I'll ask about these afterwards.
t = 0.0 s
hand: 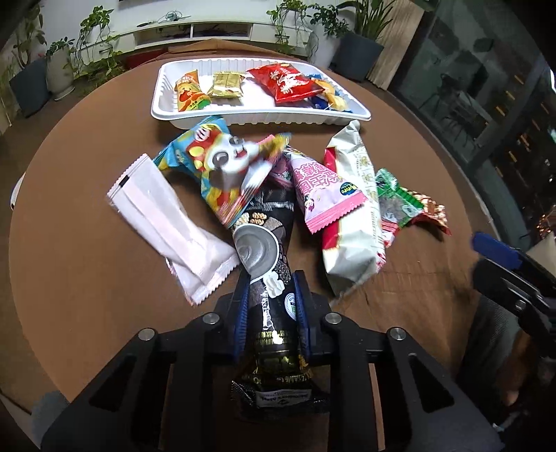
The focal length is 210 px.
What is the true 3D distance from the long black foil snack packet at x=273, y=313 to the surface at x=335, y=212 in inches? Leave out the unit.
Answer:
3
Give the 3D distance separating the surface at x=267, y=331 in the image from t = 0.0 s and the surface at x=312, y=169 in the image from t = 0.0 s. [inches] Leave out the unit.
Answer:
5
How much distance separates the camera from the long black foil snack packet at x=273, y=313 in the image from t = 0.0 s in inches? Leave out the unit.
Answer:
4
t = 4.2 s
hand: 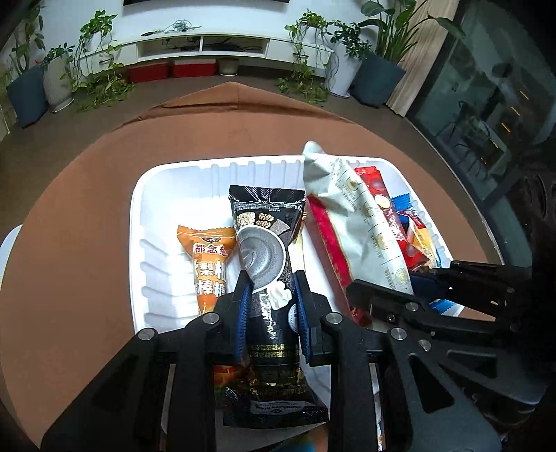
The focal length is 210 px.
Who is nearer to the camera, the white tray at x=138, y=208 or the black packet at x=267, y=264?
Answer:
black packet
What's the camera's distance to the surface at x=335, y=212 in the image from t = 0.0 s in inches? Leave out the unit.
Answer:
5
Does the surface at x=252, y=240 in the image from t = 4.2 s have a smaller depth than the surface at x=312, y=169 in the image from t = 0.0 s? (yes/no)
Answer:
Yes
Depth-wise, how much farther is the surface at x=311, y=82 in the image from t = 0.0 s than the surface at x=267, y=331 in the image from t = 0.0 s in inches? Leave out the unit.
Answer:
7
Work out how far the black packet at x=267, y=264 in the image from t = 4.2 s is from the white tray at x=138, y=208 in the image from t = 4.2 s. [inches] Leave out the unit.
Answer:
4
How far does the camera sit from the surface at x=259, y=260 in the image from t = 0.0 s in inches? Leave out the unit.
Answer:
5
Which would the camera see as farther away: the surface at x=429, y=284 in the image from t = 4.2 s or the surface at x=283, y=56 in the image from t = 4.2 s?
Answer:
surface at x=283, y=56 in the image from t = 4.2 s
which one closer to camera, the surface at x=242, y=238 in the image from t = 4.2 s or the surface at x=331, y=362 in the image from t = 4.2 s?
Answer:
surface at x=331, y=362 in the image from t = 4.2 s
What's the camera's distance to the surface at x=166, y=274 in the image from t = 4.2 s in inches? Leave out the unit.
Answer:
6
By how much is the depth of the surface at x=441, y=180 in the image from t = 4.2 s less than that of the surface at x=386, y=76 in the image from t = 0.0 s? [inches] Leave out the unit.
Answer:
21
